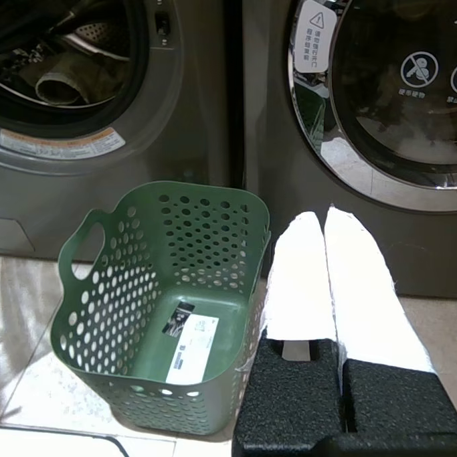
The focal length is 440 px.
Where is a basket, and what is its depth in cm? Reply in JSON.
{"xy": [164, 302], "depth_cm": 97.4}
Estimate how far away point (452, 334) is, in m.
0.987
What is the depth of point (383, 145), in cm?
74.0
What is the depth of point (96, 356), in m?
0.718
